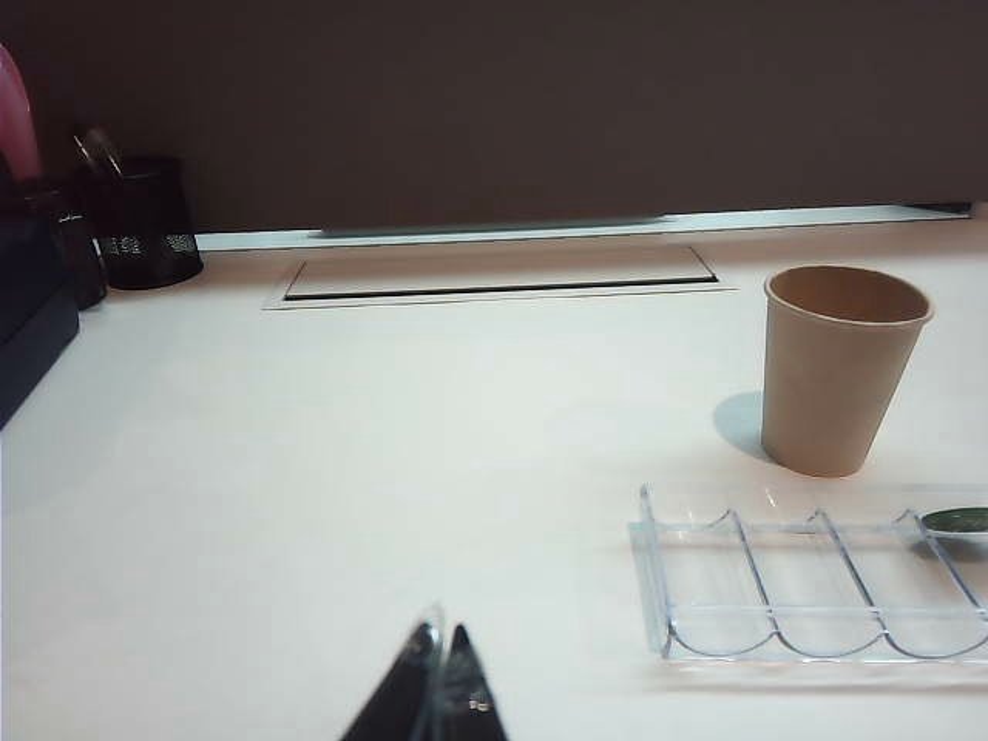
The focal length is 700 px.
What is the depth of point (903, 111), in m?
0.659
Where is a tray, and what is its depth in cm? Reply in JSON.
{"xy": [693, 596], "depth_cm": 29.6}
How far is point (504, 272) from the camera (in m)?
0.635
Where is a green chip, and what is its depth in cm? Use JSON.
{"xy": [957, 521], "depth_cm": 31.3}
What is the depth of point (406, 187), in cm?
67.2
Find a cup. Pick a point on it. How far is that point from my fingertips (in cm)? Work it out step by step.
Where the fingertips would meet: at (438, 653), depth ~ 9.5 cm
Cup: at (843, 372), depth ~ 33.5 cm
Forward = object depth - fingertip depth = 33.5 - 9.5 = 24.0 cm
Right of the fingertips ~ 17.0 cm
Down from the fingertips ~ -3.8 cm
Straight-line distance = sqrt(forward**2 + right**2 + down**2) = sqrt(24.0**2 + 17.0**2 + (-3.8)**2) = 29.7 cm
